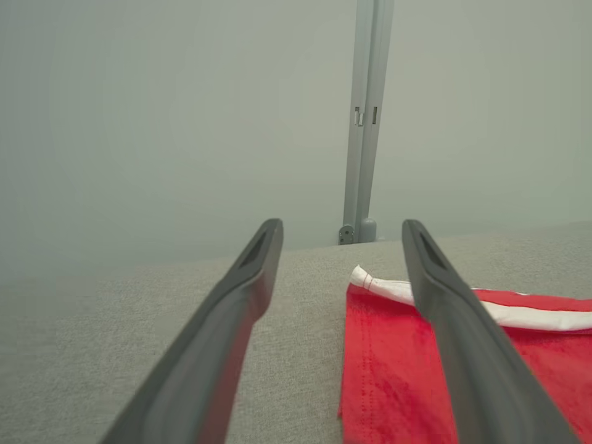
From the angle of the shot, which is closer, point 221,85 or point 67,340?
point 67,340

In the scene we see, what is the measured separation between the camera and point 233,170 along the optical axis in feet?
1.967

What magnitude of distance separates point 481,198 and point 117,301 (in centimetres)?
77.5

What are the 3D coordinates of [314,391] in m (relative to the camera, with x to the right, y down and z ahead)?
(0.013, 0.114, 0.205)

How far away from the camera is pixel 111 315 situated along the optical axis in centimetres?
28.3

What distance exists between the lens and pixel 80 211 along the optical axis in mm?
600

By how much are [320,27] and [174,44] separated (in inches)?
9.52

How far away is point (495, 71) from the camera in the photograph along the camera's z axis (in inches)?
22.65

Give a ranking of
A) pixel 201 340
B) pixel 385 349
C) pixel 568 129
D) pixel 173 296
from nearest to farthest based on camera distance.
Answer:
pixel 201 340, pixel 385 349, pixel 173 296, pixel 568 129

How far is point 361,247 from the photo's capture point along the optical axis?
1.259 feet

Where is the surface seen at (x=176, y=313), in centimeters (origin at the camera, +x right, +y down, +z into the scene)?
(-10.4, 8.0, 27.9)

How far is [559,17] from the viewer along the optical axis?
0.535 m

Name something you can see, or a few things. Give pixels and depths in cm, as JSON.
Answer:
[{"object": "grey post", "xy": [364, 123], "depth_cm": 59.7}]

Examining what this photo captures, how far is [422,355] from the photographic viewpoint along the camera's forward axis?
0.666 feet

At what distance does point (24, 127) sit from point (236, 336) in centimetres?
64.9

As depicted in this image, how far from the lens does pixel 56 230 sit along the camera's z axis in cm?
61.0

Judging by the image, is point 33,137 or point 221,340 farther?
point 33,137

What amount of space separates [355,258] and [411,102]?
40.6 centimetres
